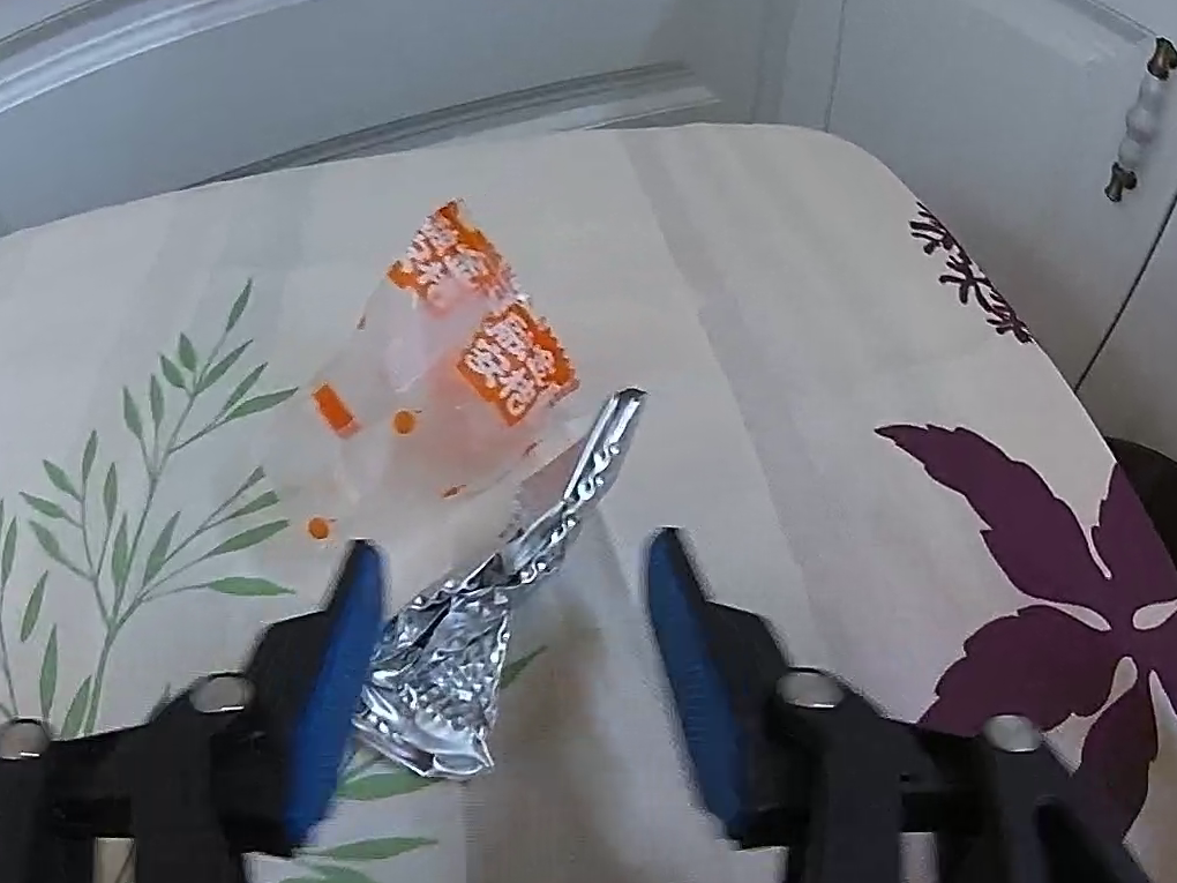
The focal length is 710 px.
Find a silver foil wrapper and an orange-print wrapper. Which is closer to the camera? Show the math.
Silver foil wrapper: pixel (429, 697), depth ≈ 11.6 cm
Orange-print wrapper: pixel (442, 390), depth ≈ 13.9 cm
Depths: 11.6 < 13.9
Closer to the camera: silver foil wrapper
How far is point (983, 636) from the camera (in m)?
0.120
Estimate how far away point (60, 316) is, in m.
0.218
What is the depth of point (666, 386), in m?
0.176
